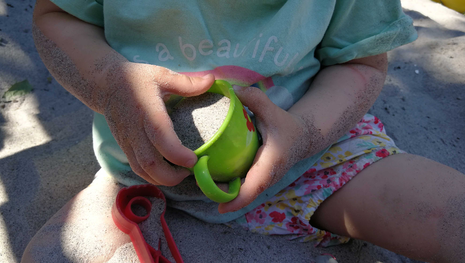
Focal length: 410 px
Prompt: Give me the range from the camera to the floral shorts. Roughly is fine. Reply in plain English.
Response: Seen from the camera, the floral shorts lies at a depth of 31 cm.

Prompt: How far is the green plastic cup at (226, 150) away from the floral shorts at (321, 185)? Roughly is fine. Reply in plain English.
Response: Straight-line distance, the green plastic cup at (226, 150) to the floral shorts at (321, 185): 11 cm.

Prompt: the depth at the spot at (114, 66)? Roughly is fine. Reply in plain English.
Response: Seen from the camera, the spot at (114, 66) lies at a depth of 27 cm.

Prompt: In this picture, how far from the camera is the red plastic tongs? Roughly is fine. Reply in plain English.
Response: From where the picture was taken, the red plastic tongs is about 29 cm away.

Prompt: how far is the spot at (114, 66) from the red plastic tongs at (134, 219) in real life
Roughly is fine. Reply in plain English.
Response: The distance of the red plastic tongs at (134, 219) from the spot at (114, 66) is about 11 cm.

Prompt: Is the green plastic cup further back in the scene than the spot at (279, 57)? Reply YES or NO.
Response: NO

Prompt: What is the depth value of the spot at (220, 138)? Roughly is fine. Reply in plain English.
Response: The spot at (220, 138) has a depth from the camera of 23 cm.

